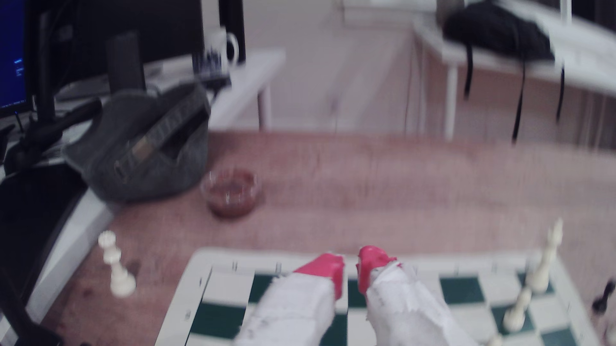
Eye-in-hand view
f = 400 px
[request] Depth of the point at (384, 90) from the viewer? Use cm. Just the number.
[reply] 179.9
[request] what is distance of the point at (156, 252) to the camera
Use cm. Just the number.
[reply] 31.7
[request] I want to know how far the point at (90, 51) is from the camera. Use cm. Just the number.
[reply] 62.4
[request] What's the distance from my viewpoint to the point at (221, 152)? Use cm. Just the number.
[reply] 48.0
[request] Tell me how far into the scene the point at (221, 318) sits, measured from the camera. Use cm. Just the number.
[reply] 25.8
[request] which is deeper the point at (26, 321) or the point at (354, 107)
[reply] point at (354, 107)
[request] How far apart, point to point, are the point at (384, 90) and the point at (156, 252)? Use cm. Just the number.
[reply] 162.1
